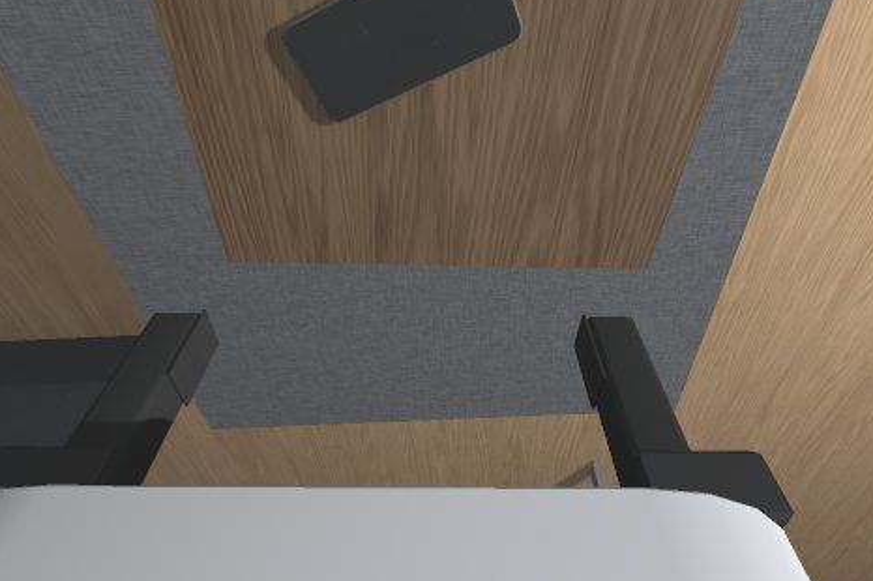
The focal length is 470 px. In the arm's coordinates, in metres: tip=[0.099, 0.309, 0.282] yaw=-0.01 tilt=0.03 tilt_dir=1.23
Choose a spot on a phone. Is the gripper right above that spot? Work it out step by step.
Phone: at (407, 27)
Where the gripper would land: (424, 48)
Offset right in the picture ≈ -0.011 m
Offset up in the picture ≈ 0.014 m
Picture right, in the arm's axes = (cos(yaw), sin(yaw)) = (cos(-0.01), sin(-0.01)) = (1.000, -0.010)
Picture up, in the arm's axes = (-sin(yaw), cos(yaw)) = (0.010, 1.000)
Move = offset right × picture right + offset up × picture up = -0.011 × (1.000, -0.010) + 0.014 × (0.010, 1.000) = (-0.011, 0.014) m
New position = tip + move = (0.099, 0.309) + (-0.011, 0.014) = (0.088, 0.323) m
Length of the move = √((-0.011)² + 0.014²) = 0.018 m
Lined up (within 0.02 m)? 0.018 < 0.02, so yes
